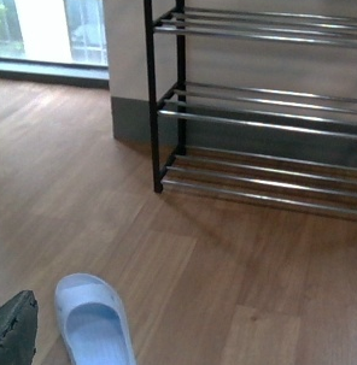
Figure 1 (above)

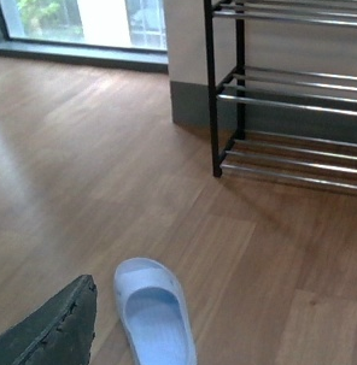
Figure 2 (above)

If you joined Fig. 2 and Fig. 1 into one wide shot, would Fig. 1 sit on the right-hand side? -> yes
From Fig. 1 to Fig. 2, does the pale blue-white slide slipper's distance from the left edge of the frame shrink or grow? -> grow
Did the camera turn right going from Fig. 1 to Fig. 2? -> no
